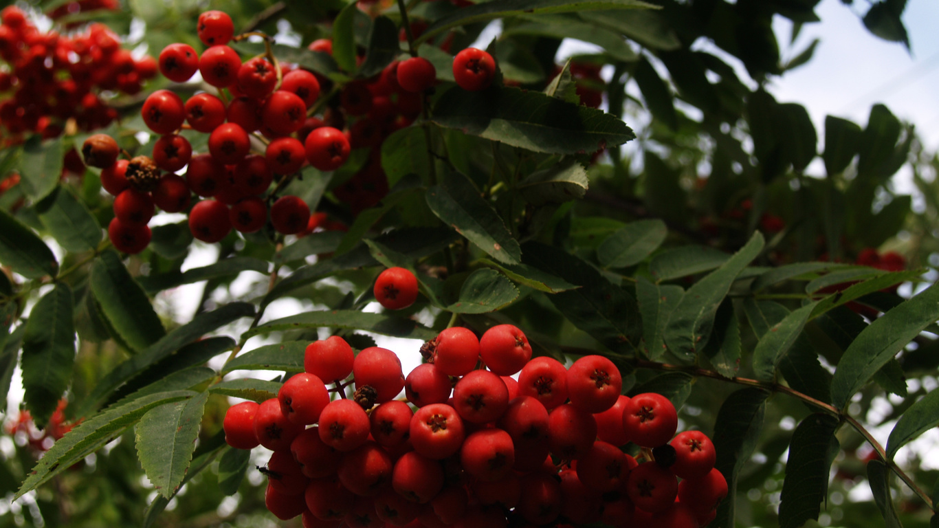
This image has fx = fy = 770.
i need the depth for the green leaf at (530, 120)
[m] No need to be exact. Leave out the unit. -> 0.16
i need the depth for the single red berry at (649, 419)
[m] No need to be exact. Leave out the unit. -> 0.13
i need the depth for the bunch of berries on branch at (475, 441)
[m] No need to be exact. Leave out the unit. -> 0.13
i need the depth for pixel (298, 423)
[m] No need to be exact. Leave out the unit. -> 0.13
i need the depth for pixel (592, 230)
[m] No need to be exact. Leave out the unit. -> 0.23
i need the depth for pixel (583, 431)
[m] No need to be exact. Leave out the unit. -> 0.13
